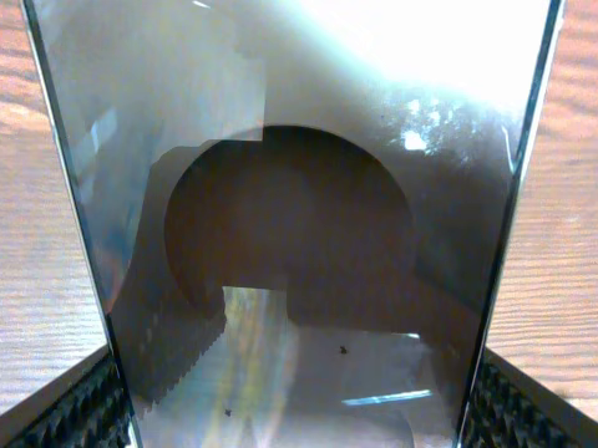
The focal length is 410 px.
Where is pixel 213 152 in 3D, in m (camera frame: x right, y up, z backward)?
(-0.015, 0.013, -0.072)

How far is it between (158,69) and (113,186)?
0.023m

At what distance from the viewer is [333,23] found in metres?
0.062

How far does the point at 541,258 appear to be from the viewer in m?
0.252

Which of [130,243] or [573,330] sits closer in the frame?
[130,243]

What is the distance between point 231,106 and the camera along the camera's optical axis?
68 millimetres

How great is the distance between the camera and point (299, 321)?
3.43 inches

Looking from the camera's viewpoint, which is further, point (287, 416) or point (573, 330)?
point (573, 330)

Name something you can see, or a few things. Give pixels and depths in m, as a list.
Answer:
- glossy phone (302,187): 0.075 m

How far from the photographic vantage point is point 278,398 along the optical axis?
95 mm

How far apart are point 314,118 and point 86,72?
3.8 cm

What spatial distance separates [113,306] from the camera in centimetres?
8.5

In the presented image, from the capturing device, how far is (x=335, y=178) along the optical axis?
7.4cm

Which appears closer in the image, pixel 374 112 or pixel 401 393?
pixel 374 112

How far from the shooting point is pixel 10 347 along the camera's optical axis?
0.668ft

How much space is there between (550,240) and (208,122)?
0.253 m

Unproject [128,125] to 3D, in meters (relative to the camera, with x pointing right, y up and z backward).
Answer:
(-0.029, 0.017, -0.070)

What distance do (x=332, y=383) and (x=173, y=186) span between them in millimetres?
56
